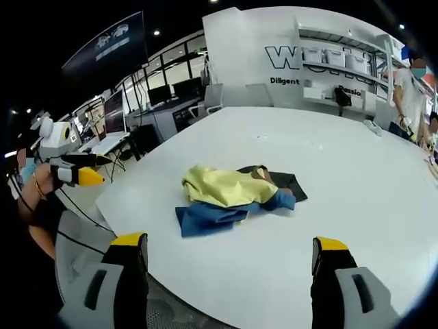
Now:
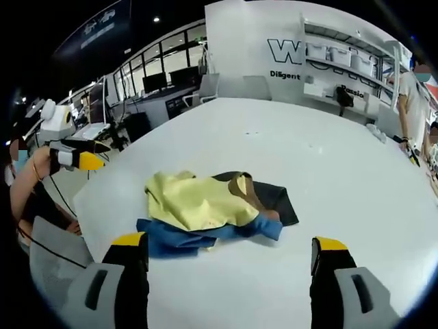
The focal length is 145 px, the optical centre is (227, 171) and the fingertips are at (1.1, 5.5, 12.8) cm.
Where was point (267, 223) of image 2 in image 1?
[284, 196]
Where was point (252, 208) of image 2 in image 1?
[273, 185]
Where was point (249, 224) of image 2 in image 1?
[271, 199]
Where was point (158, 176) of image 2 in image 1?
[195, 169]
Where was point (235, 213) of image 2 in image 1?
[260, 191]
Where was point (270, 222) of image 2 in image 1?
[286, 195]
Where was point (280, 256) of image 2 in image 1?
[295, 226]
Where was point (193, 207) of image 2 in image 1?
[229, 187]
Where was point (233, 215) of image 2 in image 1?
[258, 193]
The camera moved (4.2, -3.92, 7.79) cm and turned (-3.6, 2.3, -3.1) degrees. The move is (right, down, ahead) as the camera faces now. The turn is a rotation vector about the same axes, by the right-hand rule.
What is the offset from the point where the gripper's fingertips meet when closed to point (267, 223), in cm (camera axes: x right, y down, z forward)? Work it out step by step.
Same point in image 1: (284, 196)
Lens distortion: small
Without the rotation = (284, 196) rotated by (3.6, -2.3, 3.1) degrees = (276, 189)
Parallax in y = 189 − 223 = -34 px
Pixels from centre = 189 − 171 = 18 px
Depth = (focal length × move down − pixels from centre × move ahead) / parallax = (145 × (-3.92) − 18 × 7.79) / (-34) = (-568.4 − 140.22) / (-34) = -708.62 / (-34) = 20.8 cm
Right of the camera ≈ 6.3 cm
Down from the camera ≈ 8.1 cm
From the fingertips = (right, down, depth) − fingertips = (6.3, 8.1, 20.8) − (1.1, 5.5, 12.8) = (5.2, 2.6, 8.0) cm
If I closed now, would that point be between the fingertips? no
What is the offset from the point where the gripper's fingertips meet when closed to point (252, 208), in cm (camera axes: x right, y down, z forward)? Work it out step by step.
Same point in image 1: (273, 185)
Lens distortion: small
Without the rotation = (273, 185) rotated by (3.6, -2.3, 3.1) degrees = (266, 178)
Parallax in y = 178 − 208 = -30 px
Pixels from centre = 178 − 171 = 7 px
Depth = (focal length × move down − pixels from centre × move ahead) / parallax = (145 × (-3.92) − 7 × 7.79) / (-30) = (-568.4 − 54.53) / (-30) = -622.93 / (-30) = 20.8 cm
Right of the camera ≈ 3.8 cm
Down from the camera ≈ 5.4 cm
From the fingertips = (right, down, depth) − fingertips = (3.8, 5.4, 20.8) − (1.1, 5.5, 12.8) = (2.7, -0.1, 8.0) cm
If I closed now, would that point be between the fingertips? no
